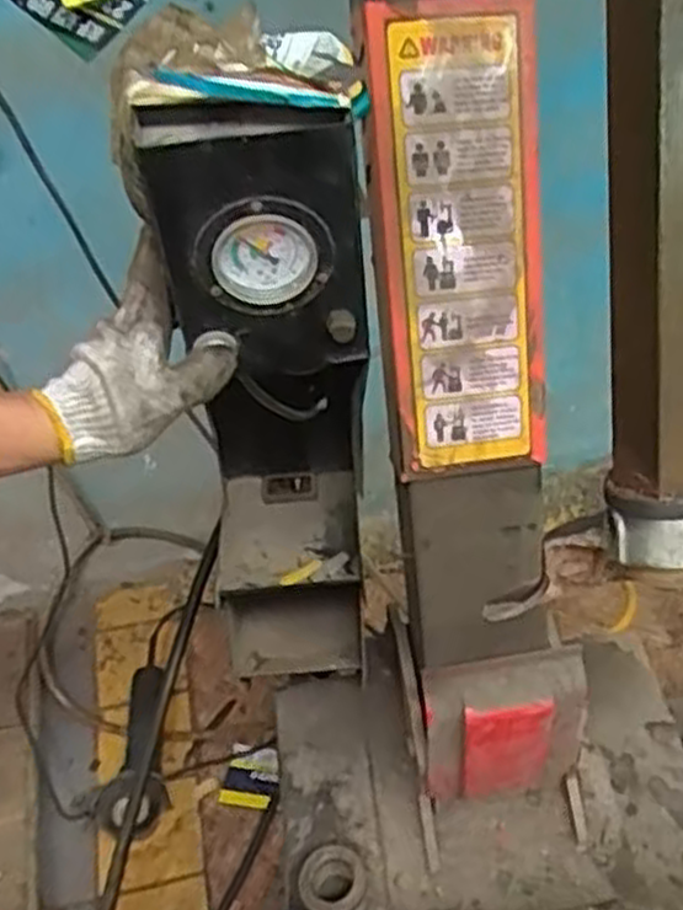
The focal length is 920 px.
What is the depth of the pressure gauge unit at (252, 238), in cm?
55.1
